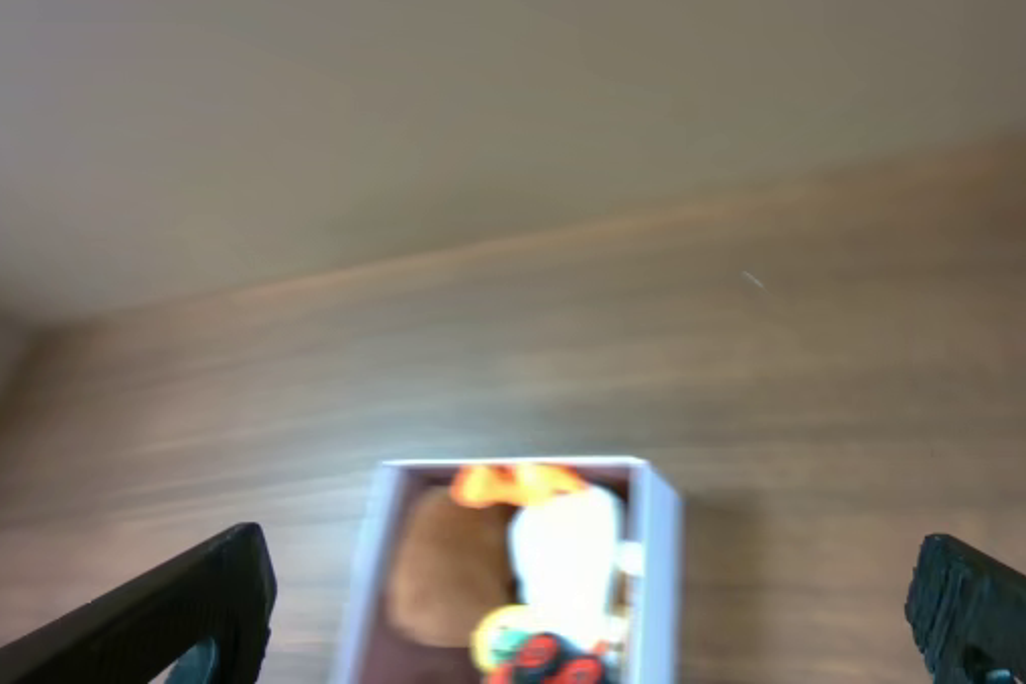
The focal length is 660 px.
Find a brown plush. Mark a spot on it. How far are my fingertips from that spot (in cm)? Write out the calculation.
Where the fingertips would meet: pixel (601, 558), depth ≈ 9.5 cm
Brown plush: pixel (450, 573), depth ≈ 42.4 cm
Forward = object depth − fingertip depth = 42.4 − 9.5 = 32.9 cm
Right of the fingertips ≈ -9.9 cm
Down from the fingertips ≈ 13.1 cm
Total distance = √(forward² + right² + down²) = √(32.9² + (-9.9)² + 13.1²) = 36.8 cm
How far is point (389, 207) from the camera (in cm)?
64.2
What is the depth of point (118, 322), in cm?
84.1
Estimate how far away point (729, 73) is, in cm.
48.3
